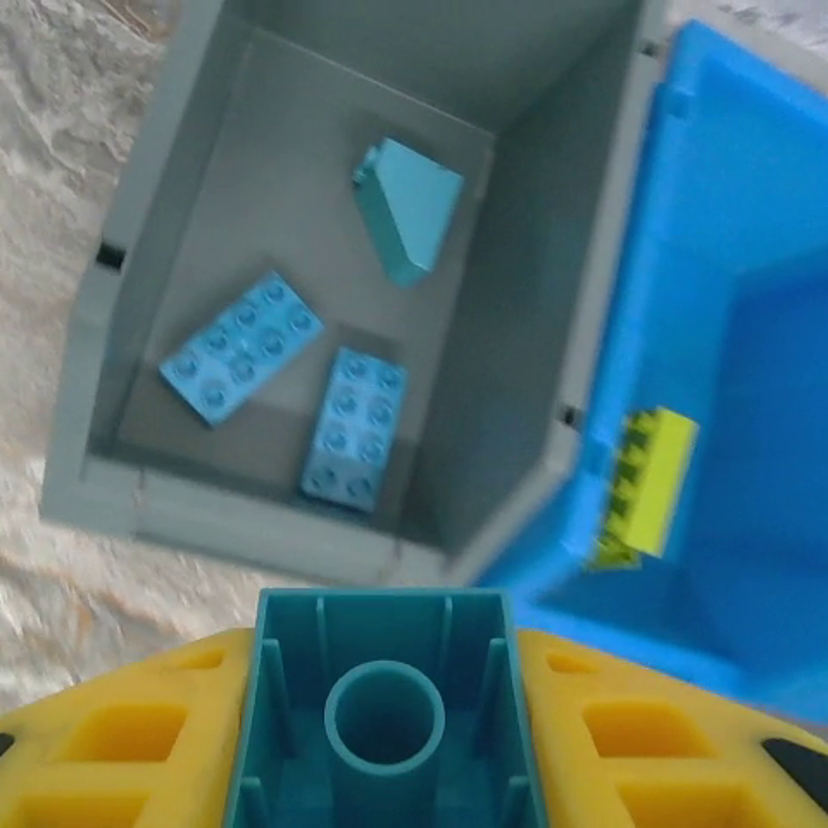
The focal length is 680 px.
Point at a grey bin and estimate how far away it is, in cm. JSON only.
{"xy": [525, 94], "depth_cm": 30.9}
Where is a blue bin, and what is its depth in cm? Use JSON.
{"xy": [763, 323], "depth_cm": 35.7}
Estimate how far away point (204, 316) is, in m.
0.292
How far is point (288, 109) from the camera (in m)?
0.312
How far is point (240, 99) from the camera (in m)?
0.305
